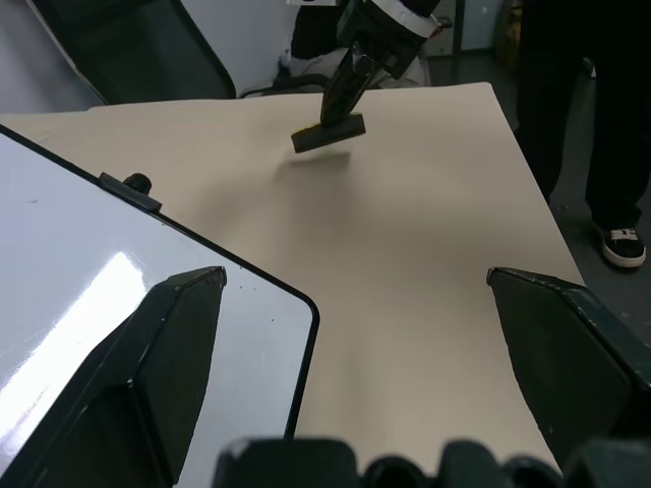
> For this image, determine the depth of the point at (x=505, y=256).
around 28.5 cm
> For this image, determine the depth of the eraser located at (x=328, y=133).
around 39.2 cm
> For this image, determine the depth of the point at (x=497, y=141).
around 40.6 cm
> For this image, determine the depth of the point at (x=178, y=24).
around 98.1 cm
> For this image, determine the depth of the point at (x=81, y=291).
around 17.8 cm
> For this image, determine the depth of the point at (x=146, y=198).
around 22.7 cm
